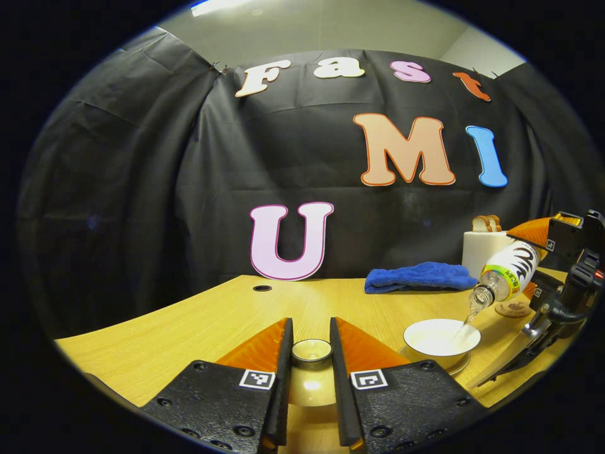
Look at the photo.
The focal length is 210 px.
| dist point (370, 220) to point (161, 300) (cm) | 75.6 |
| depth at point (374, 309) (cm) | 35.2 |
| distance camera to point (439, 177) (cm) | 56.2 |
